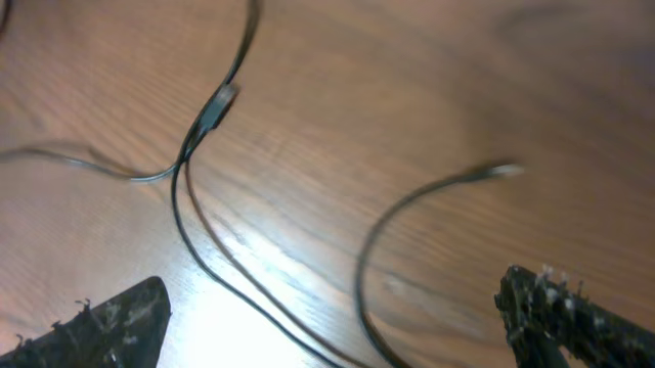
Query: Is the gap between the camera and the point at [32, 193] smaller than 20 centimeters? True or false?
Result: False
Query: How far into the scene is the point at [213, 324], counting from the camera?
Result: Maybe 30.0 centimeters.
Query: Is the point at [455, 286] farther from the camera than the point at [88, 287]? True or false?
Result: False
